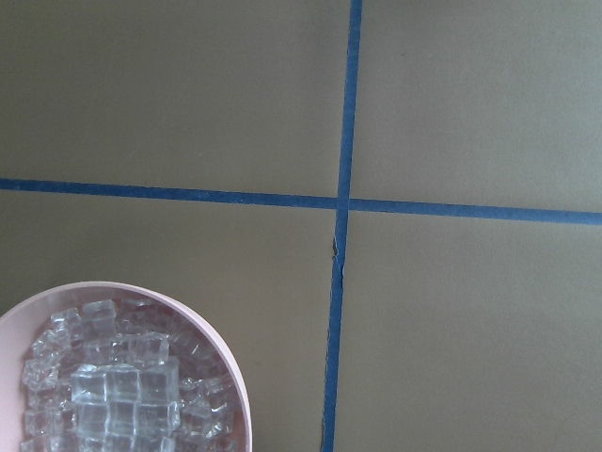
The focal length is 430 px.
(1) To bring the pink bowl near (22, 324) to the ice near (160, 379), should the robot move it toward the left or the right side of the image?
Solution: Right
(2) Do you think the ice is too wide for the gripper fingers if they open to 0.07 m? Answer yes or no.
Solution: No
